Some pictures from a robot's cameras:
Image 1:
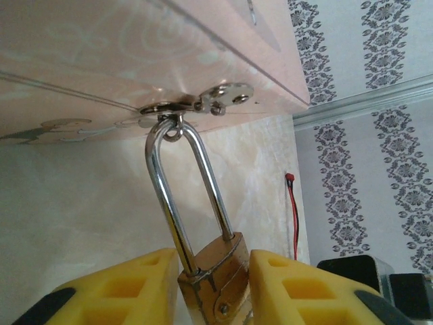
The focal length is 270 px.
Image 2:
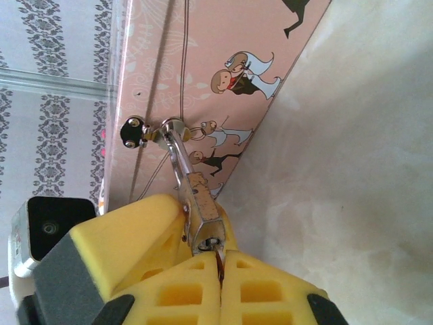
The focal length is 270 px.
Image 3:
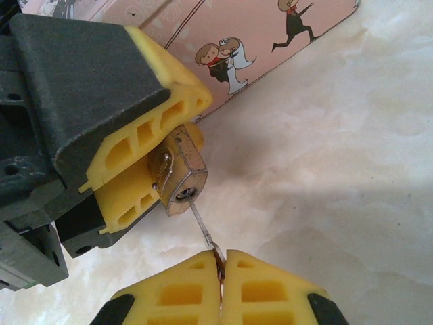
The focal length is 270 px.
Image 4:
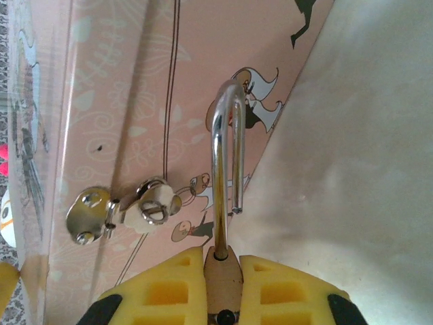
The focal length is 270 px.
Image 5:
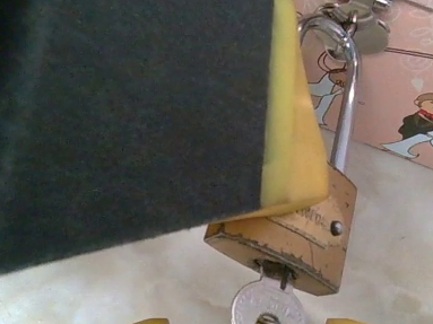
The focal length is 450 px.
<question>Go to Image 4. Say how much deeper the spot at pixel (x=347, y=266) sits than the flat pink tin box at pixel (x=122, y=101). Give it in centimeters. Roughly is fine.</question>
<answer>3 centimeters</answer>
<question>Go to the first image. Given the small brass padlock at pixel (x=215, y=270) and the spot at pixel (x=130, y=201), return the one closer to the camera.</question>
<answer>the small brass padlock at pixel (x=215, y=270)</answer>
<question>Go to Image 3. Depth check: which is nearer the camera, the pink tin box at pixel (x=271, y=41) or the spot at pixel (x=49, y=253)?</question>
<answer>the spot at pixel (x=49, y=253)</answer>
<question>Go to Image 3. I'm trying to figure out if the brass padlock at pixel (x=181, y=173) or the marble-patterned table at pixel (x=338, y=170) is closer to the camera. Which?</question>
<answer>the brass padlock</answer>
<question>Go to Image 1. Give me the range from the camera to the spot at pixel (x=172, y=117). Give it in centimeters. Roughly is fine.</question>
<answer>8 centimeters</answer>
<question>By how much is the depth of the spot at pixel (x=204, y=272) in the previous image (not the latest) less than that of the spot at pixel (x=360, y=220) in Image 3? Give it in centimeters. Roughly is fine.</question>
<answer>2 centimeters</answer>
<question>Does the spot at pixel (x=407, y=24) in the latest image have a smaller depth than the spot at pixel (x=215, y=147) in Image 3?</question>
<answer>yes</answer>
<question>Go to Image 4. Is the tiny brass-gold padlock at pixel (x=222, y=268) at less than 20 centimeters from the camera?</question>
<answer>yes</answer>
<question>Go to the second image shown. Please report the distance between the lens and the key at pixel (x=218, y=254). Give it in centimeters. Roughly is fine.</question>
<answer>9 centimeters</answer>
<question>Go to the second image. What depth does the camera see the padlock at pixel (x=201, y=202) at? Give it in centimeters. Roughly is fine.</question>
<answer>10 centimeters</answer>
